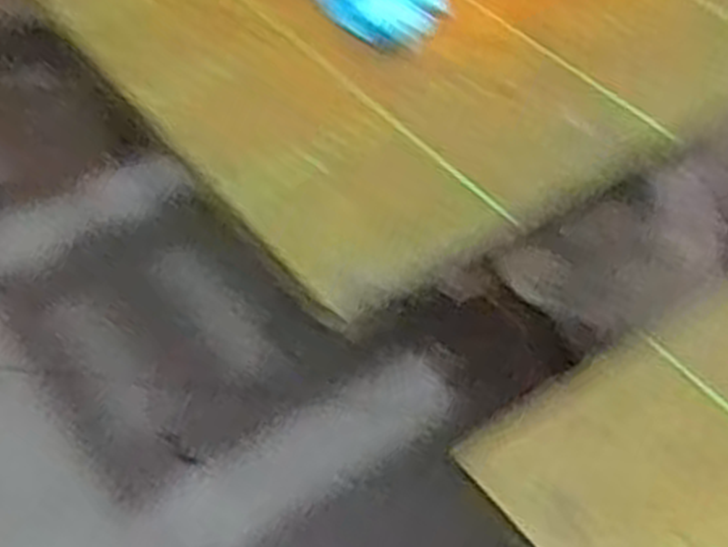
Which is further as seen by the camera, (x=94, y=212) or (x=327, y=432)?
(x=94, y=212)

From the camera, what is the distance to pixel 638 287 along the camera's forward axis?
21.25 inches

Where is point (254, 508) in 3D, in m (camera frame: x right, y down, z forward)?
(-0.163, 0.352, 1.669)

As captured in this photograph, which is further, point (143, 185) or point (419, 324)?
point (143, 185)

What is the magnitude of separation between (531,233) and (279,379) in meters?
1.232

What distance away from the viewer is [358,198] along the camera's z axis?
553 millimetres

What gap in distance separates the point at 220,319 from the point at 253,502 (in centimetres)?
30.0

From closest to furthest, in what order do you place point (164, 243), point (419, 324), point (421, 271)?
point (421, 271) → point (419, 324) → point (164, 243)

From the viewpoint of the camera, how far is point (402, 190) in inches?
21.74

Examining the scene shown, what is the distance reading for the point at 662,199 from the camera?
55.2 centimetres

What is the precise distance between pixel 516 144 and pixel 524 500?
0.722ft

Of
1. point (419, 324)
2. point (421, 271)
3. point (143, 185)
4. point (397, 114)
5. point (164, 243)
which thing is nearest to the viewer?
point (421, 271)

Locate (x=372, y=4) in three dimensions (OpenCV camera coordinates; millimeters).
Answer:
(5, -164, 676)

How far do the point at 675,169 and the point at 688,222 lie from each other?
2.9cm

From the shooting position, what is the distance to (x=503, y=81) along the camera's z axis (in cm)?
62.2

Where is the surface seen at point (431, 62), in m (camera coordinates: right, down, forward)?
(0.039, -0.123, 0.646)

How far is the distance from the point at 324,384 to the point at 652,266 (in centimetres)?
120.0

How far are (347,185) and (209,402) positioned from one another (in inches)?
48.36

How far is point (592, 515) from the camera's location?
41.0 centimetres

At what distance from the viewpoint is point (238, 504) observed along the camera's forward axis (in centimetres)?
167.8

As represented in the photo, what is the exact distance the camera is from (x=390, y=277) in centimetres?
50.2

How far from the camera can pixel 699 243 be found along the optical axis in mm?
547

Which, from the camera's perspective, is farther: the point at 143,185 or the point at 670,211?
the point at 143,185
